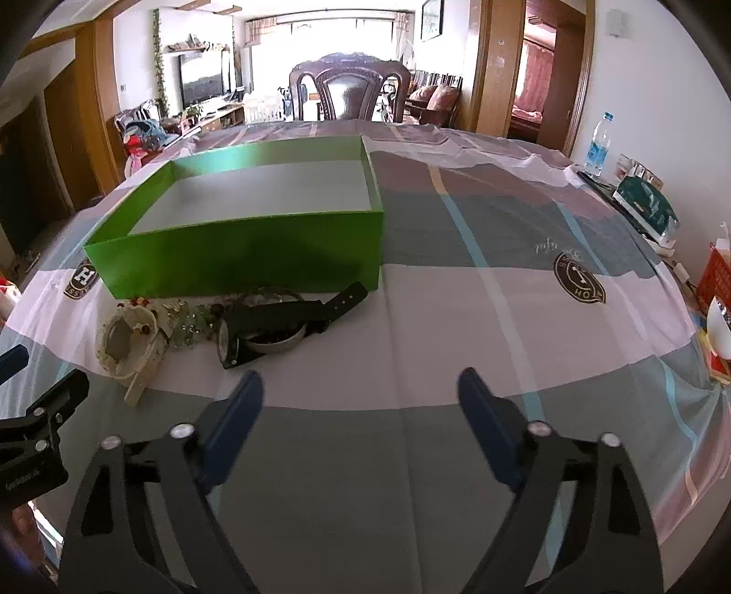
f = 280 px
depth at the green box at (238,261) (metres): 0.196
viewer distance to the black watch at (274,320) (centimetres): 17.7
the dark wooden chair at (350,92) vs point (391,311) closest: point (391,311)
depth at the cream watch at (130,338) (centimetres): 18.1
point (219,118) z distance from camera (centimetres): 317.5
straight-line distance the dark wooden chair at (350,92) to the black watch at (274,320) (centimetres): 102.4
